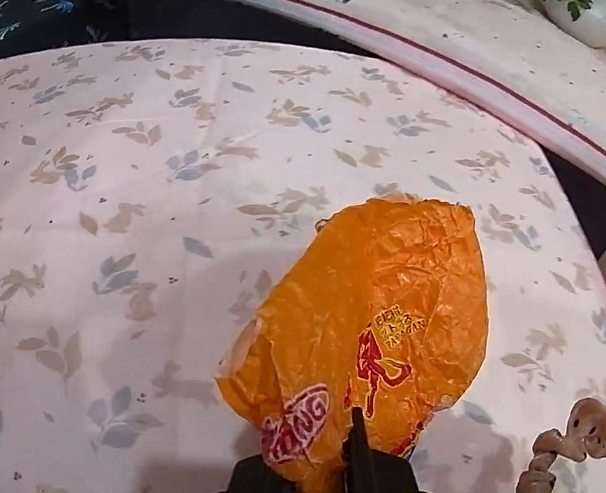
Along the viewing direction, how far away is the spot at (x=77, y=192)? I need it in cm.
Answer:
approximately 23.2 centimetres
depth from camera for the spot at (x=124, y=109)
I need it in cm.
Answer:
approximately 28.2 centimetres
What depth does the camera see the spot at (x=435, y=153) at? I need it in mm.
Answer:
approximately 300 millimetres
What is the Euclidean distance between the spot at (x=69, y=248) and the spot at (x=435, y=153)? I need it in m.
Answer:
approximately 0.249 metres
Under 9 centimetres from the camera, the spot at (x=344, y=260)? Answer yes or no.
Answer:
no
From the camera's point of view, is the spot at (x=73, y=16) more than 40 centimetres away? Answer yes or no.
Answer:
yes
